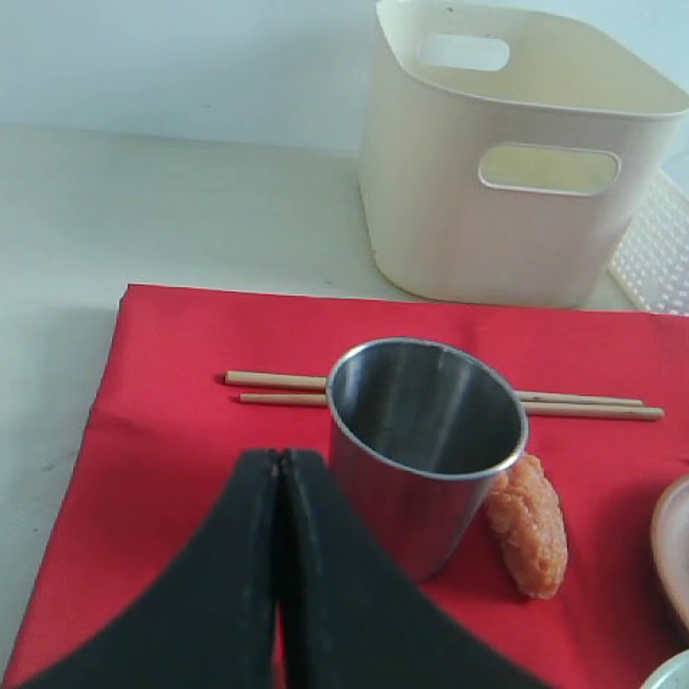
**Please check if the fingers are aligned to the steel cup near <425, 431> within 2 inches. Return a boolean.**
false

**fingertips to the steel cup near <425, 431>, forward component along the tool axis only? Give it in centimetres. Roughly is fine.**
About 18 centimetres along the axis.

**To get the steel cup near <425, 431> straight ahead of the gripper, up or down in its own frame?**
It's down.

